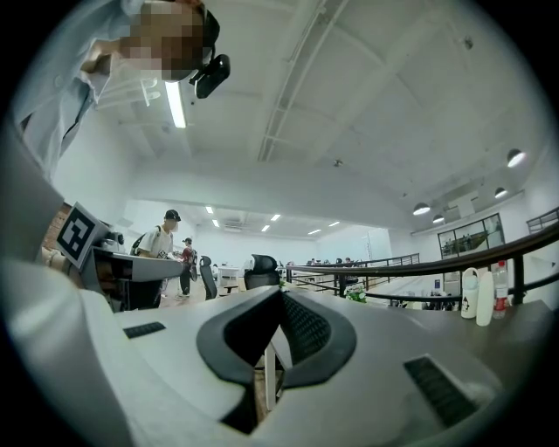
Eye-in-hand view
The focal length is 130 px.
Distance between the point at <266, 252> and the point at <180, 239> please
In m, please.
=> About 3.85 m, straight-line.
Quick one: depth of the point at <200, 165> (m)?
=> Its depth is about 2.53 m.
How far is the point at <248, 176> from me, looking through this camera (m)?
=> Roughly 2.83 m from the viewpoint.
I want to know how far the point at <200, 165> is from the point at <248, 176>. In m, please.
=> Around 1.12 m, point to point.
How far does the camera sit from the point at <180, 239> (m)?
=> It's roughly 4.84 m from the lens.
